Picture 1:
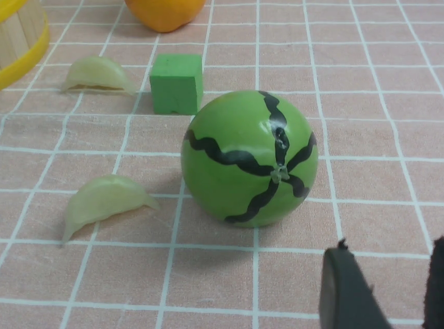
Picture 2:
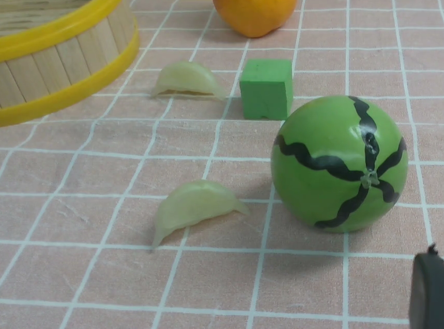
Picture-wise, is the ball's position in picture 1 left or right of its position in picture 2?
Left.

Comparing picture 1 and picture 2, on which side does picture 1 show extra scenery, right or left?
Right.

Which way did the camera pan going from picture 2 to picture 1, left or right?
Right.

